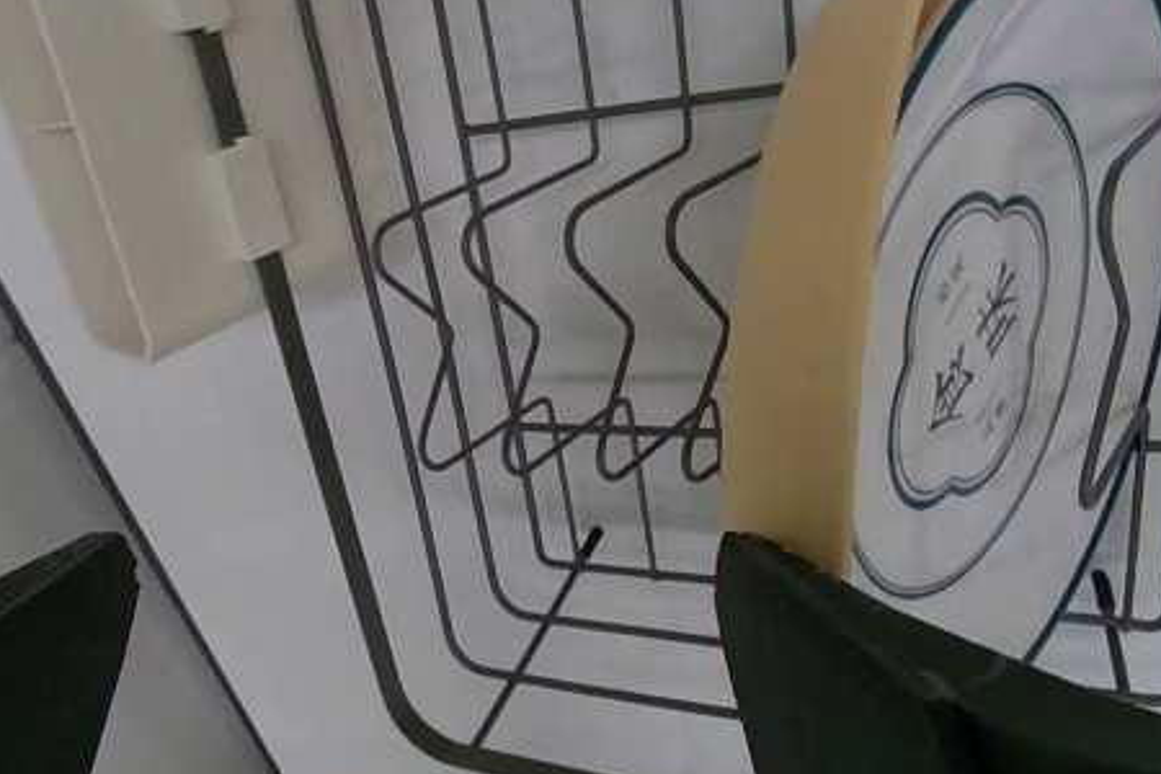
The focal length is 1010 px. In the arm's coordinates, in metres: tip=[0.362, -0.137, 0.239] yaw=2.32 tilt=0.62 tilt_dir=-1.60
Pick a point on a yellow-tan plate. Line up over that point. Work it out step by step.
Yellow-tan plate: pixel (816, 248)
Where the gripper would land: (750, 214)
Gap right in the image ~ 0.046 m
Gap up in the image ~ 0.046 m, ignoring height (the point only appears below the landing spot because of the viewpoint)
Image right, in the arm's axes = (cos(yaw), sin(yaw)) = (cos(2.32), sin(2.32)) = (-0.681, 0.732)
Image up, in the arm's axes = (-sin(yaw), cos(yaw)) = (-0.732, -0.681)
Move = gap right * image right + gap up * image up = 0.046 * (-0.681, 0.732) + 0.046 * (-0.732, -0.681) = (-0.065, 0.002) m
Goal = tip + move = (0.362, -0.137) + (-0.065, 0.002) = (0.297, -0.135) m
Distance to move = sqrt((-0.065)**2 + 0.002**2) = 0.065 m
Lined up to begin with (within 0.02 m)? 0.065 >= 0.02, so no
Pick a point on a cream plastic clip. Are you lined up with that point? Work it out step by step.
Cream plastic clip: pixel (140, 94)
Where the gripper would land: (750, 214)
Gap right in the image ~ -0.127 m
Gap up in the image ~ 0.047 m
Image right, in the arm's axes = (cos(yaw), sin(yaw)) = (cos(2.32), sin(2.32)) = (-0.681, 0.732)
Image up, in the arm's axes = (-sin(yaw), cos(yaw)) = (-0.732, -0.681)
Move = gap right * image right + gap up * image up = -0.127 * (-0.681, 0.732) + 0.047 * (-0.732, -0.681) = (0.052, -0.125) m
Goal = tip + move = (0.362, -0.137) + (0.052, -0.125) = (0.414, -0.262) m
Distance to move = sqrt(0.052**2 + (-0.125)**2) = 0.135 m
Lined up (within 0.02 m)? 0.135 >= 0.02, so no
